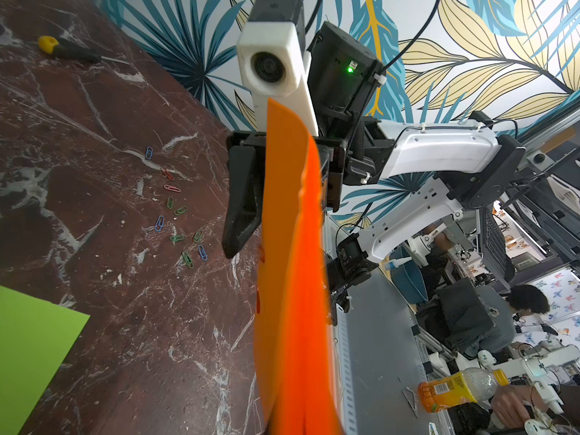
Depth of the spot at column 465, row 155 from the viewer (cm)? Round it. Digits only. 34
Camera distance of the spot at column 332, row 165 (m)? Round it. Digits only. 0.21
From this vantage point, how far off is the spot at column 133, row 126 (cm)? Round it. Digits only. 45
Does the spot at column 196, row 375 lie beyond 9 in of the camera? Yes.
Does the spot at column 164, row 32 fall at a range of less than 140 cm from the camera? Yes.
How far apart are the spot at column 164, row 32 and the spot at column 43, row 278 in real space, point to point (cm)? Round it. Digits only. 60
